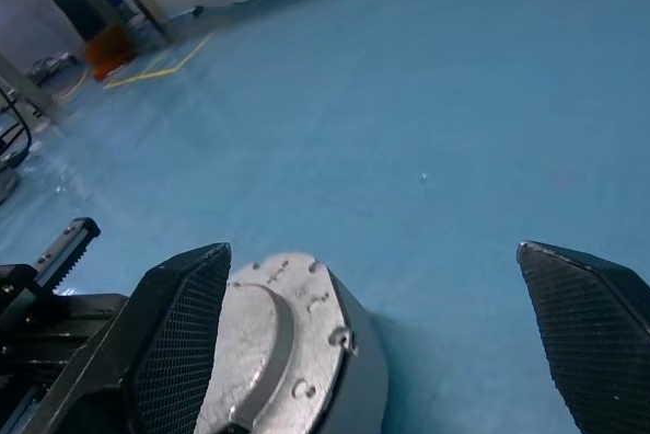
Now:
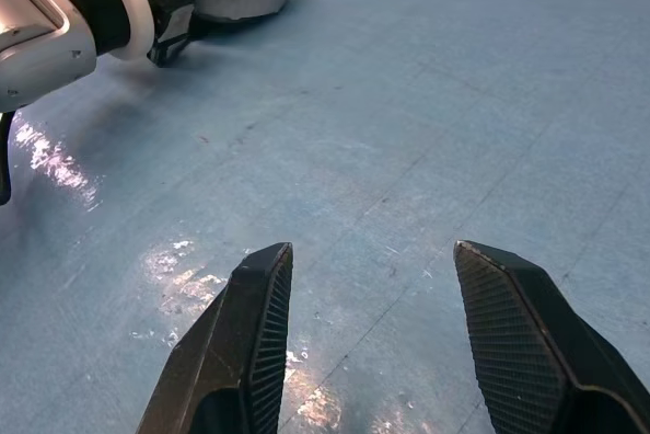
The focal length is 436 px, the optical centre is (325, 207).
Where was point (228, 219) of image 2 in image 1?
hidden
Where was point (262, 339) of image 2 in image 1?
on the gripper
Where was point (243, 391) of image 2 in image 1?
on the gripper
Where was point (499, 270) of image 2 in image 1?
on the gripper
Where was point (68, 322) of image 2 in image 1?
out of view
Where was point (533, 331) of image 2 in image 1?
on the gripper
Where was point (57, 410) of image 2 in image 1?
out of view
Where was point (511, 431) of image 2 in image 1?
on the gripper
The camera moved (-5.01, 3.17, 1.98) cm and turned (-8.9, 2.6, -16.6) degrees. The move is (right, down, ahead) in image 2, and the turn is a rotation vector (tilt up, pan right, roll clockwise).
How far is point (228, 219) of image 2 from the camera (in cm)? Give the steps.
In image 1: hidden, so can't triangulate
Estimated depth ≈ 19.2 cm
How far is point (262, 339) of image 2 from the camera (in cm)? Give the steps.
In image 1: it moves with the camera, so can't triangulate
Estimated depth ≈ 6.7 cm
